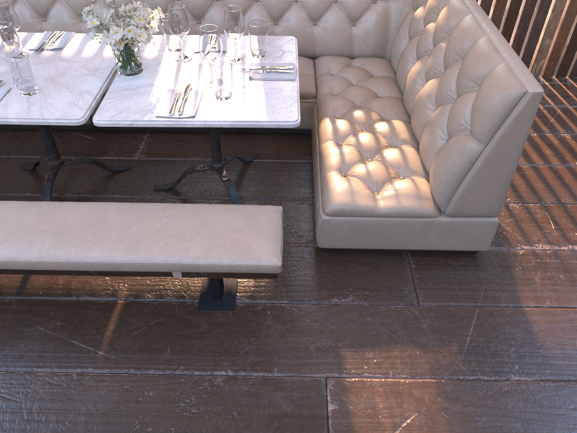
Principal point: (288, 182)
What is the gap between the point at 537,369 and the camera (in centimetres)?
185

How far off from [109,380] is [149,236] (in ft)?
1.76

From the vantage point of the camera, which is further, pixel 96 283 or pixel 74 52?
pixel 74 52

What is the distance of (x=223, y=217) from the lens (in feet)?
6.17

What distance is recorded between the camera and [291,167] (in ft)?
9.06

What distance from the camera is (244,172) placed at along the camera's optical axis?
2.73m

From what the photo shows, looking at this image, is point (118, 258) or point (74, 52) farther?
point (74, 52)

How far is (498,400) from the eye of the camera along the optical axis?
1.75 metres

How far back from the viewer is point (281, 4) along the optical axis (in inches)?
118

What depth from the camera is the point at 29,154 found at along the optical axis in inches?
111

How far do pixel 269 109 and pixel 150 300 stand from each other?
0.93m

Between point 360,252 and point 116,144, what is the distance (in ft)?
5.17

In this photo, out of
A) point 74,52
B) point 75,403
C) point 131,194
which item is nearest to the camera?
point 75,403

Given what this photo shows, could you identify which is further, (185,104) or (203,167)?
(203,167)

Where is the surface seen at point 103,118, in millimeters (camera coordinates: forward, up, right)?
(1895, 244, -701)

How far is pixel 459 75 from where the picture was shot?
6.84 ft

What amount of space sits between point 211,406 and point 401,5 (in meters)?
2.43

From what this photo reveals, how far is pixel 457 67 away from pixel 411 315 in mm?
1074

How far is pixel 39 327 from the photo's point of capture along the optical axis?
1965mm

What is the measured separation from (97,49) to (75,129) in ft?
2.72

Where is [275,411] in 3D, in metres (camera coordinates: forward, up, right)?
(1.72, -0.79, -0.05)

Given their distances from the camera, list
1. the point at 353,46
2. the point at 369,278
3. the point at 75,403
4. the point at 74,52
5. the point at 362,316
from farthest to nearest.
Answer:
the point at 353,46
the point at 74,52
the point at 369,278
the point at 362,316
the point at 75,403

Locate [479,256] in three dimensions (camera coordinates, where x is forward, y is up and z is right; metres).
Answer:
(2.27, -0.33, 0.87)
